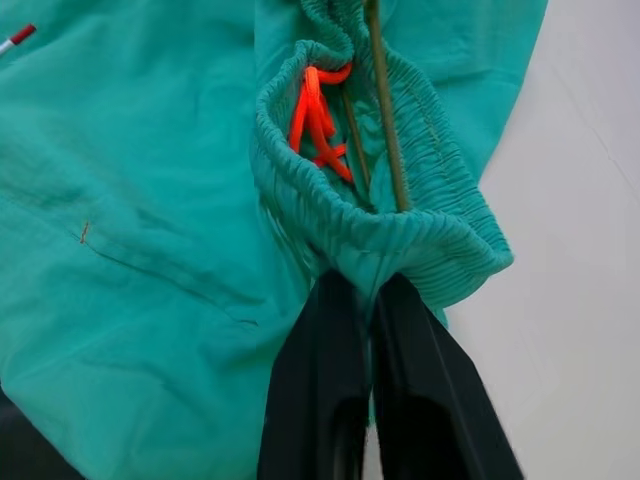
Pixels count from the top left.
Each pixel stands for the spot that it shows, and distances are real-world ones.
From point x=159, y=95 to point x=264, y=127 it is 0.102 m.
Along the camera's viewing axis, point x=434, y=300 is 0.099 m out.
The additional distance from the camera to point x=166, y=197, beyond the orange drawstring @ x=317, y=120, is 0.024 m.
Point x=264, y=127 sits 0.092 m from the camera.
